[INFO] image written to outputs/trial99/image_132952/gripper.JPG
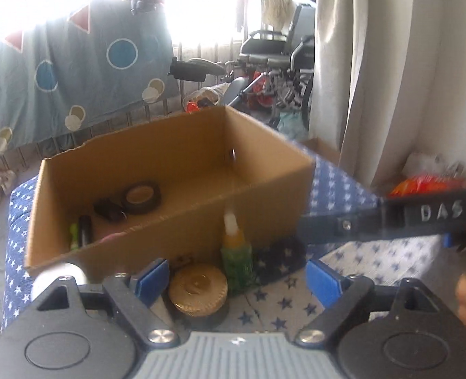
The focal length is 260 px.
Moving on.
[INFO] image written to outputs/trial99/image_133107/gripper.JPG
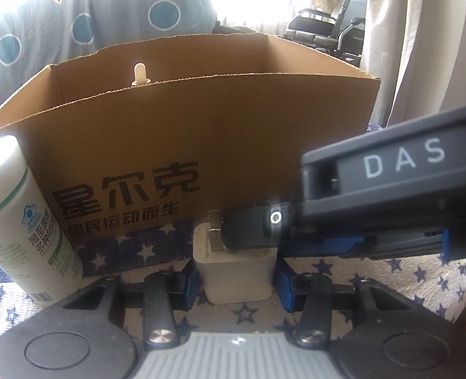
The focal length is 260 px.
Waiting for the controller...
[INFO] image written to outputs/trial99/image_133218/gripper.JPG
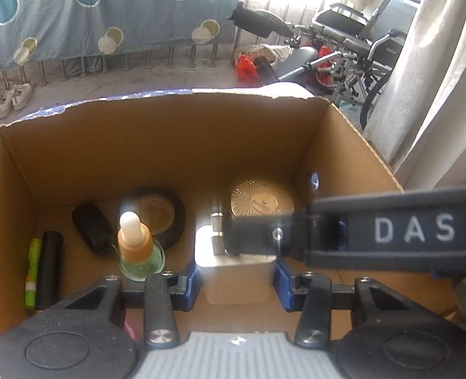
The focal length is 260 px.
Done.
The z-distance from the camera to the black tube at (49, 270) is 166 millimeters.
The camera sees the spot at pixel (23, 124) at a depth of 156 millimeters.
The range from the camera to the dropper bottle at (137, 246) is 137 millimeters.
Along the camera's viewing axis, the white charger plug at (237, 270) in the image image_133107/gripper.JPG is 126 millimeters out.
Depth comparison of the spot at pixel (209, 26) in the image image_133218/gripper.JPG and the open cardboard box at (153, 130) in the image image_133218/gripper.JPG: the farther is the spot at pixel (209, 26) in the image image_133218/gripper.JPG.
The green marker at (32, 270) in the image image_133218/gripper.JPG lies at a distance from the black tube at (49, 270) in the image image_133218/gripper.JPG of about 19 millimeters.
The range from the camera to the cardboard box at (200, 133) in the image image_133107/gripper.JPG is 165 millimeters.
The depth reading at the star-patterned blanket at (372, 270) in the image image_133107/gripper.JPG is 177 millimeters.
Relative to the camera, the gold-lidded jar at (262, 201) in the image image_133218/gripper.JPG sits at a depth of 221 millimeters.
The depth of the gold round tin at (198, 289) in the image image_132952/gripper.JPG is 235 millimeters.
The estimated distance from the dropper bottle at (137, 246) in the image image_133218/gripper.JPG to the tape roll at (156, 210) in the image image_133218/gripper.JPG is 100 millimeters.
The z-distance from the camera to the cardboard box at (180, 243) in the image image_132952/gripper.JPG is 244 millimeters.
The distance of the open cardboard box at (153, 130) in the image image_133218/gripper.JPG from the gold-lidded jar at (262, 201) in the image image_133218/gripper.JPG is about 113 millimeters.
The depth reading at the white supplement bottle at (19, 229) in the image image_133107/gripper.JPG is 101 millimeters.
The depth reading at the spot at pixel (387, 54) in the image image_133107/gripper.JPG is 861 millimeters.
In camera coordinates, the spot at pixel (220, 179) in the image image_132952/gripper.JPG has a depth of 456 millimeters.
